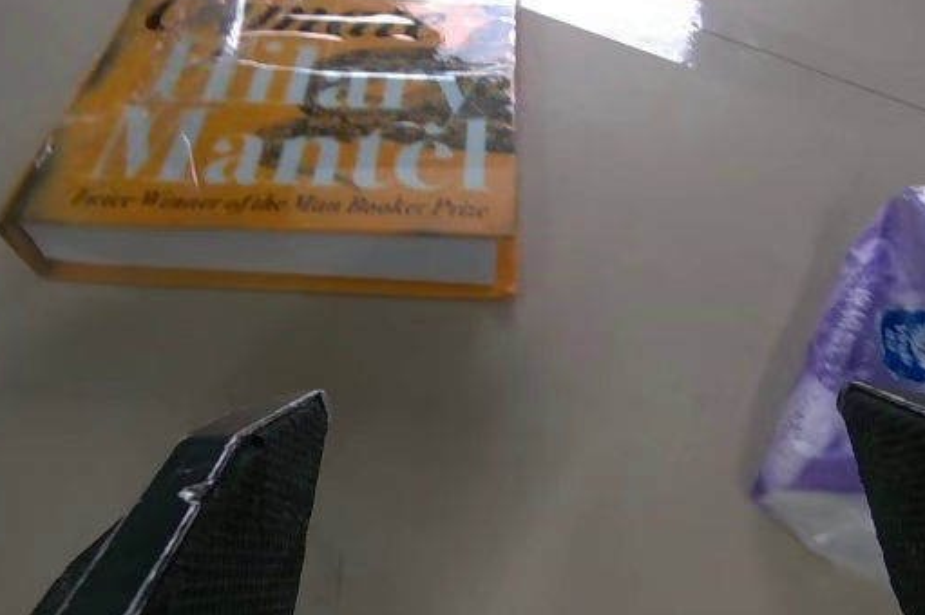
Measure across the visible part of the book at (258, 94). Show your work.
Real span ≈ 14.8 cm
Endpoints: (77, 94), (513, 96)
Span in pixels = sqrt((513 - 77)^2 + (96 - 94)^2) = 436 px
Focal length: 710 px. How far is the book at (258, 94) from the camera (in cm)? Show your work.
Depth = focal length * real span / span in pixels = 710 * 14.8 / 436 = 24.1 cm
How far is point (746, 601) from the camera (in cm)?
17.8
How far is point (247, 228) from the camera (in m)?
0.209
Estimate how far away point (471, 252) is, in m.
0.223
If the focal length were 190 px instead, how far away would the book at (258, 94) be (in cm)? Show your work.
Depth = focal length * real span / span in pixels = 190 * 14.8 / 436 = 6.4 cm
